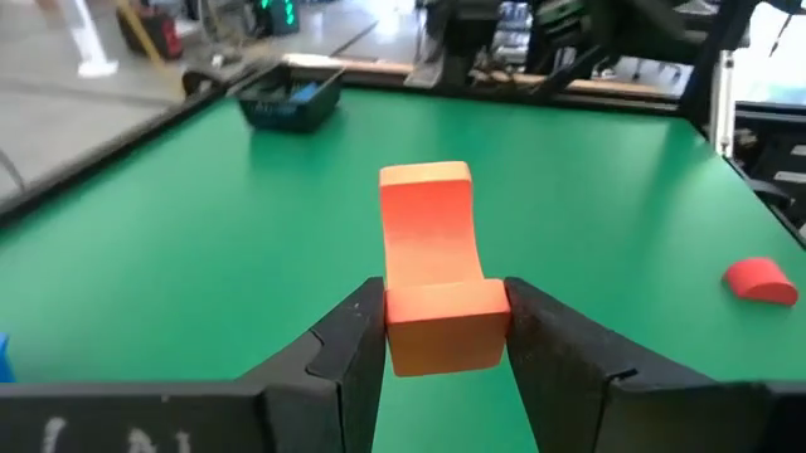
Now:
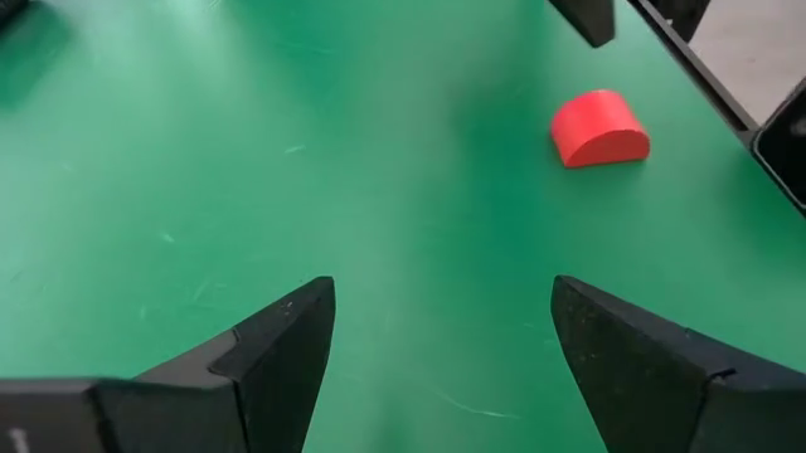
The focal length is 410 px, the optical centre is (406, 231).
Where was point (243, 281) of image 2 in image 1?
hidden
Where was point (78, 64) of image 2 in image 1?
[386, 158]
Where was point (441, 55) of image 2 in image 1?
[638, 212]
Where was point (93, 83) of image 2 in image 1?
hidden
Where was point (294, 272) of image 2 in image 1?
hidden
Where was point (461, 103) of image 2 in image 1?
[659, 244]
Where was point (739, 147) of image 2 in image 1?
out of view
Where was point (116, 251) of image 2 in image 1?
hidden
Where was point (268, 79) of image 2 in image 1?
[523, 199]
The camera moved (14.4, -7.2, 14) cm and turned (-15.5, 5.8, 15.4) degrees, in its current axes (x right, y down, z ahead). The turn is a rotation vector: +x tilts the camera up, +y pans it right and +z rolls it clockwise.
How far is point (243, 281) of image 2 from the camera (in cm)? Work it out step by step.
In image 1: hidden, so can't triangulate
Estimated depth ≈ 17.7 cm
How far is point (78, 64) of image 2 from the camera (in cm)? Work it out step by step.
In image 1: (386, 158)
Lens distortion: small
Corrected for the turn = (386, 158) rotated by (15.5, -5.8, -15.4) degrees = (304, 49)
Disparity in x = 304 − 78 = 226 px
Pixels from centre = 304 − 406 = -102 px
Depth = (focal length × move right − pixels from centre × move ahead) ÷ disparity = (410 × 14.4 − (-102) × 14) ÷ 226 = (5904 − (-1428)) ÷ 226 = 7332 ÷ 226 = 32.4 cm
